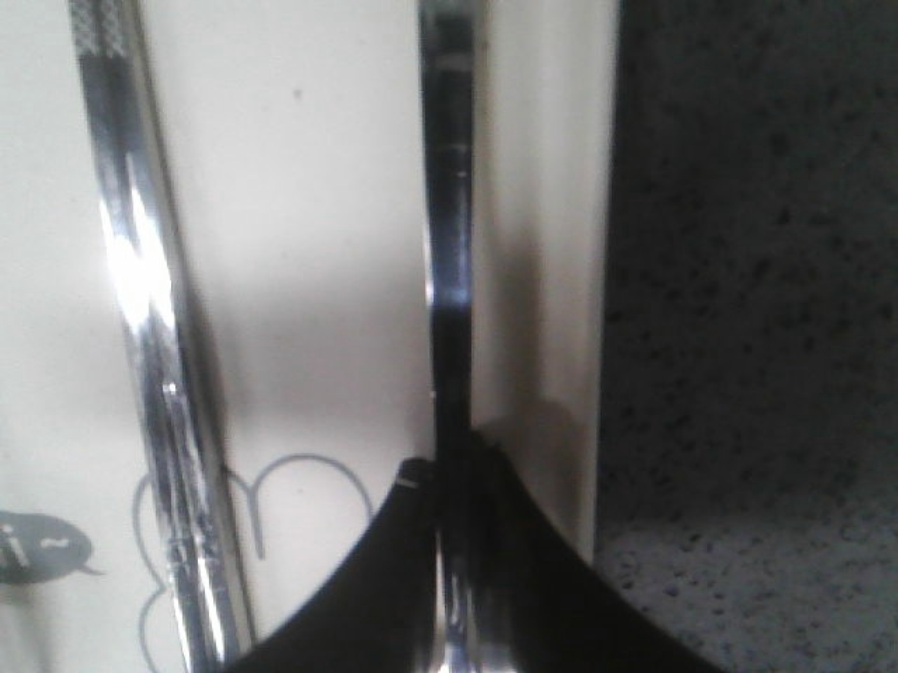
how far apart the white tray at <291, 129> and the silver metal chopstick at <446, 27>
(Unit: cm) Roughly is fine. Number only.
3
